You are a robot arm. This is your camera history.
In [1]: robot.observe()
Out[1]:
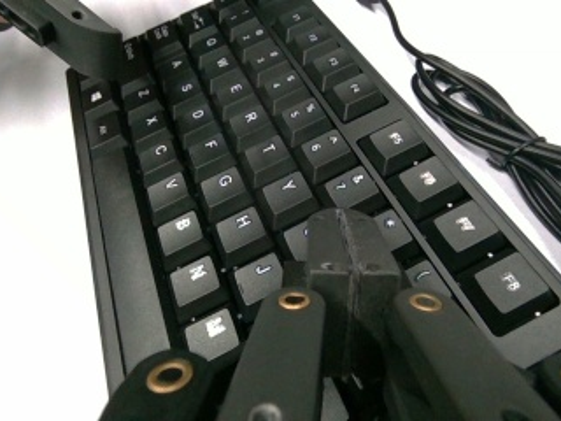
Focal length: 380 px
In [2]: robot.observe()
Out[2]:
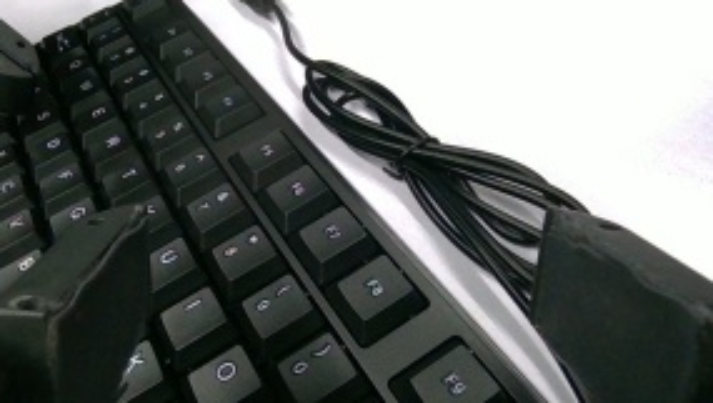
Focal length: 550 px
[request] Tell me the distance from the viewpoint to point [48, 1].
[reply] 28.3 centimetres.
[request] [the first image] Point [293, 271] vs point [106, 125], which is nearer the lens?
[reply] Point [293, 271].
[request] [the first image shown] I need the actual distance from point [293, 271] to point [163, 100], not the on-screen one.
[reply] 12.3 centimetres.
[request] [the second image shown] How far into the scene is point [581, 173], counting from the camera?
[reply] 17.7 centimetres.
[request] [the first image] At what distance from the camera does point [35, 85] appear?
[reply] 22.6 centimetres.
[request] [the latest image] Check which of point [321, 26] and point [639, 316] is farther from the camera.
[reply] Point [321, 26].
